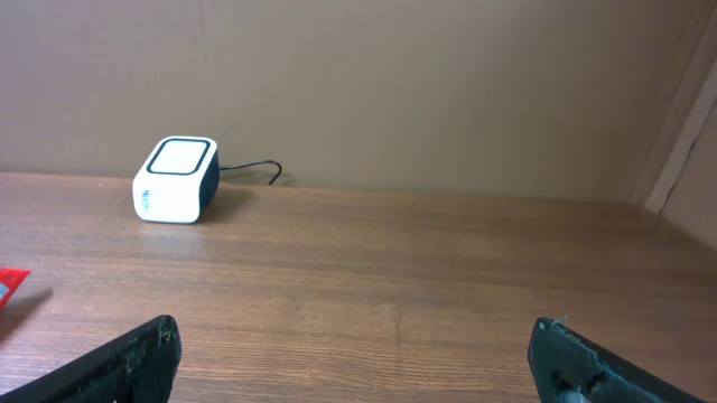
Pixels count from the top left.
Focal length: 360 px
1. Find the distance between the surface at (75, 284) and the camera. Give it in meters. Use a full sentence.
The range from the camera to the surface at (75, 284) is 0.373 m.
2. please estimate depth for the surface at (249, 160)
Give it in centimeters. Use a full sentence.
From the lens, the surface at (249, 160) is about 62.2 cm away.
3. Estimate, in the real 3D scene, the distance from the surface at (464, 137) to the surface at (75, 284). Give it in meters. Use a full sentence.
The Euclidean distance from the surface at (464, 137) to the surface at (75, 284) measures 0.558 m.
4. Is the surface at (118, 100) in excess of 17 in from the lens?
yes
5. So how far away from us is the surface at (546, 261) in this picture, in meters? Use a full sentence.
The z-distance from the camera to the surface at (546, 261) is 0.466 m.
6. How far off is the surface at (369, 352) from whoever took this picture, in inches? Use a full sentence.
The camera is separated from the surface at (369, 352) by 12.5 in.
